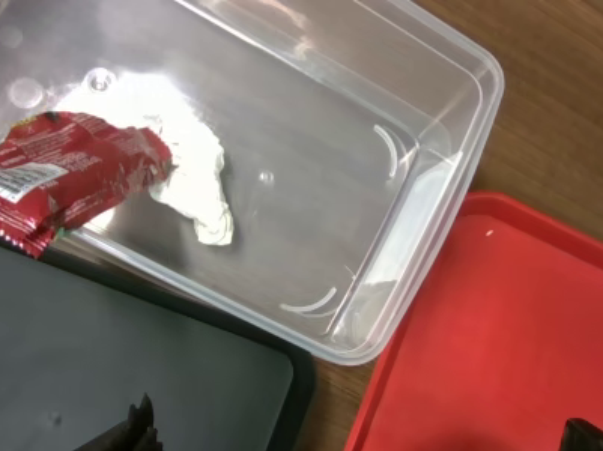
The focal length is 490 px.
Which sits nearest the claw tips: the red tray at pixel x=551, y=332 or the red foil wrapper?
Answer: red foil wrapper
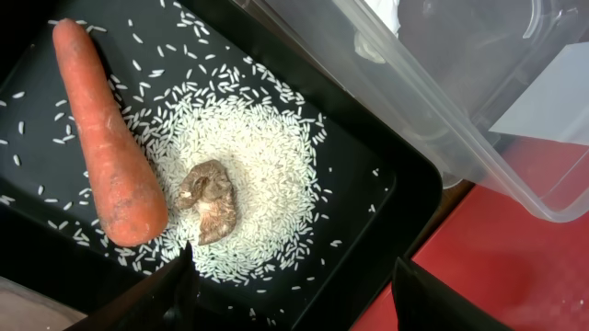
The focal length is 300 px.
Which sits nearest the claw tips: the carrot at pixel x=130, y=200 or the black tray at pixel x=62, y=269?
Answer: carrot
